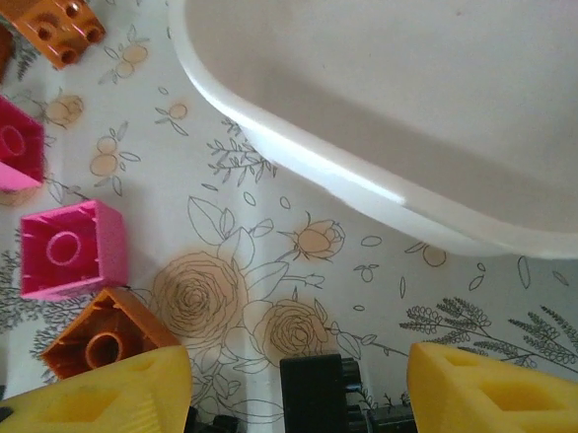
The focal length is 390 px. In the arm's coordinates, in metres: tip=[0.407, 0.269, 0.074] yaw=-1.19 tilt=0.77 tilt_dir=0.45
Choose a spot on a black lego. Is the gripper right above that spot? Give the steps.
Black lego: at (320, 404)
Going straight down, the gripper lands at: (304, 359)
Offset right in the image: about 0.003 m
Offset up in the image: about -0.013 m
Image right, in the arm's axes = (cos(yaw), sin(yaw)) = (cos(-1.19), sin(-1.19)) = (0.372, -0.928)
Image up, in the arm's axes = (-sin(yaw), cos(yaw)) = (0.928, 0.372)
Move = offset right * image right + offset up * image up = 0.003 * (0.372, -0.928) + (-0.013) * (0.928, 0.372) = (-0.011, -0.008) m
New position = tip + move = (0.407, 0.269) + (-0.011, -0.008) = (0.396, 0.261) m
Length of the move = sqrt((-0.011)^2 + (-0.008)^2) = 0.014 m
Lined up (within 0.02 m)? 0.014 < 0.02, so yes
